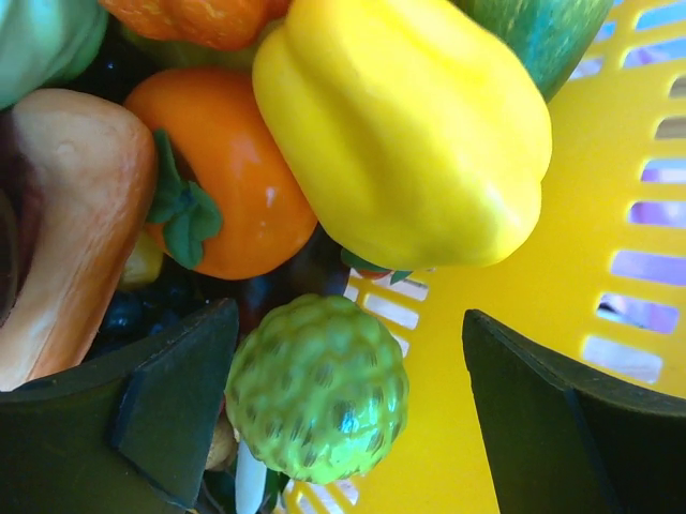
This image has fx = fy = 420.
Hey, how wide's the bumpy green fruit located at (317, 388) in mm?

around 70 mm

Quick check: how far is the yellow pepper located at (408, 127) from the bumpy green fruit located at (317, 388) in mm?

around 95 mm

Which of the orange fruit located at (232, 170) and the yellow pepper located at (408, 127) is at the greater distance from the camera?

the orange fruit

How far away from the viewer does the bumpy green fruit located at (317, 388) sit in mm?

around 149 mm

